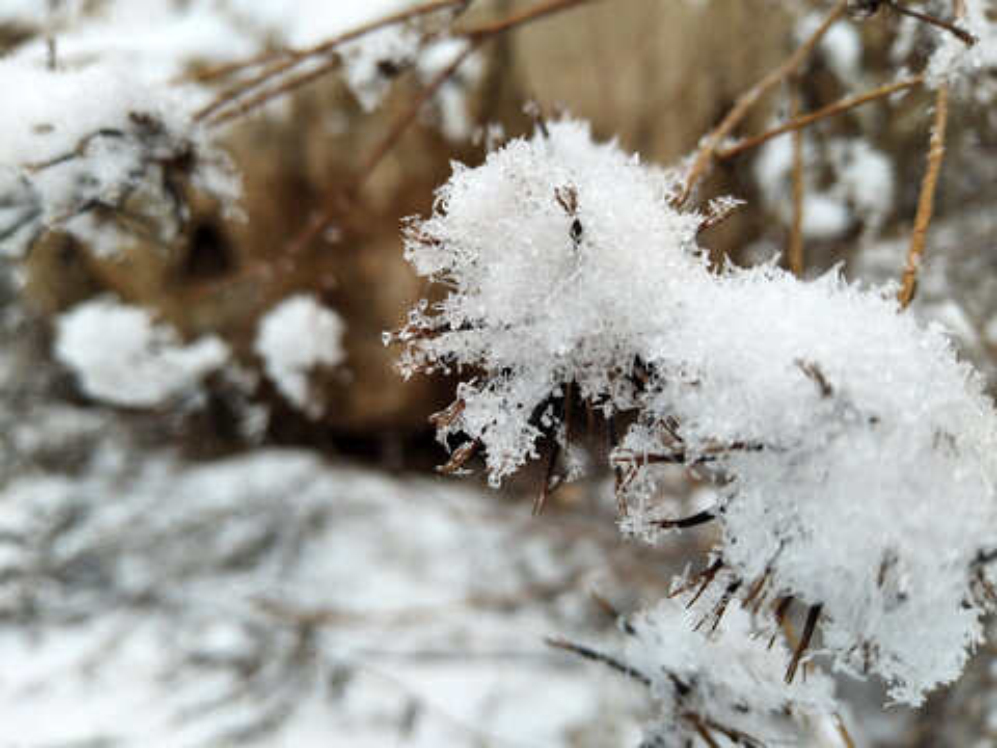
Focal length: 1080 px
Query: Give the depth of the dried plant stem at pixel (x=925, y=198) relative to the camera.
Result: Roughly 0.180 metres from the viewpoint.
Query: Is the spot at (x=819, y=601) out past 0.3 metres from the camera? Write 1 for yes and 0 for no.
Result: 0
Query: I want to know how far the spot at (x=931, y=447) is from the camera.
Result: It's roughly 0.150 metres from the lens.
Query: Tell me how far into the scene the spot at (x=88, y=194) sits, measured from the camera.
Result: Somewhere near 0.229 metres.
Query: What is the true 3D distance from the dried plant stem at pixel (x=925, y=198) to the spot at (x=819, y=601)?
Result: Just about 0.072 metres.
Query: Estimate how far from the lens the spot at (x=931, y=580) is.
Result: 0.147 metres, roughly.
